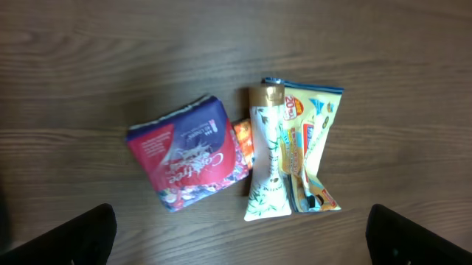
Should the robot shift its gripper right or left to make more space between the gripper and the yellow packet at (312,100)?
left

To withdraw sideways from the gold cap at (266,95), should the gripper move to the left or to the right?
left

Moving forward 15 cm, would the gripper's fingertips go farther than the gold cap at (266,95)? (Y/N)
N.

